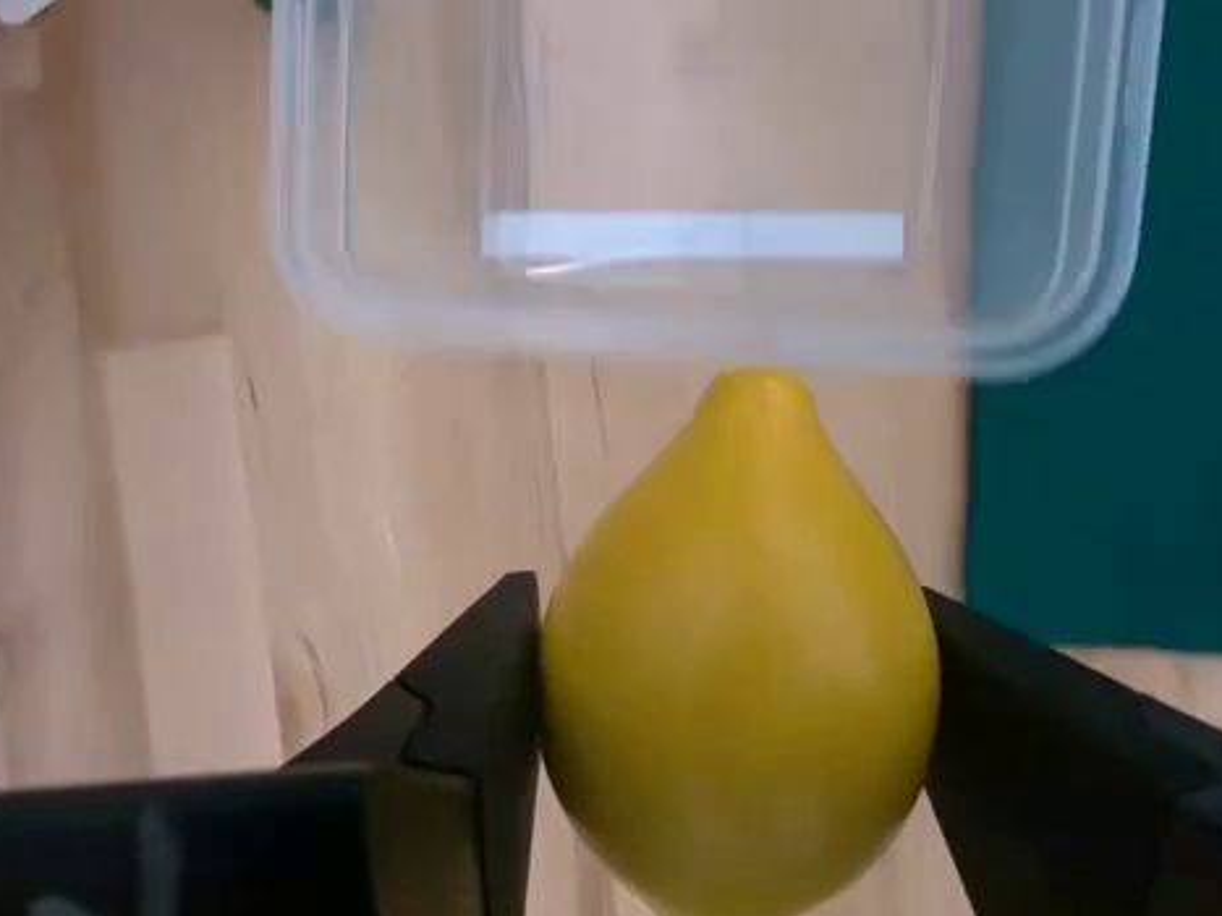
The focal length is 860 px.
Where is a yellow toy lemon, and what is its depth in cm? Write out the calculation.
Position in the image: (736, 684)
Opposite edges: (622, 493), (853, 877)
Size in pixels = √((853 − 622)² + (877 − 493)²) = 448 px
Real size ≈ 4.6 cm
Depth = focal length × real size ÷ size in pixels = 860 × 4.6 ÷ 448 = 8.8 cm
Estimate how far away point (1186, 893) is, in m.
0.062
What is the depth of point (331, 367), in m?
0.244
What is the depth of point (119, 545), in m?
0.255
